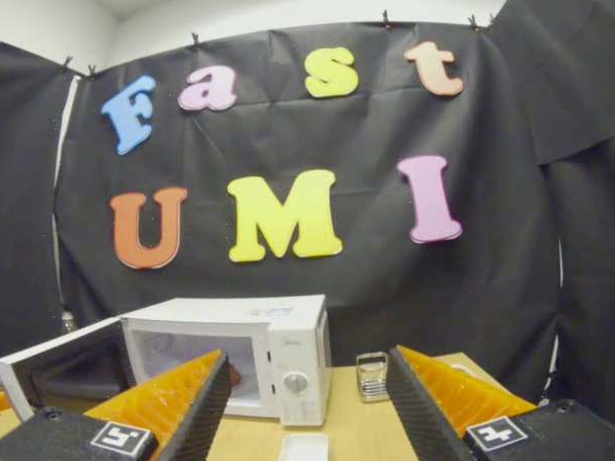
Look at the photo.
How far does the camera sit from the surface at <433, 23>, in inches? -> 40.8 in
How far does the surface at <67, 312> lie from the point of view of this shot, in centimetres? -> 92.6 cm
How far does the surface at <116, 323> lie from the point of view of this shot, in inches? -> 22.9 in
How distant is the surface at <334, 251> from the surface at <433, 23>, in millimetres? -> 1159 mm
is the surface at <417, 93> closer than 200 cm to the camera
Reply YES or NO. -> YES
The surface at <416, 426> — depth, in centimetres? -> 10.0 cm
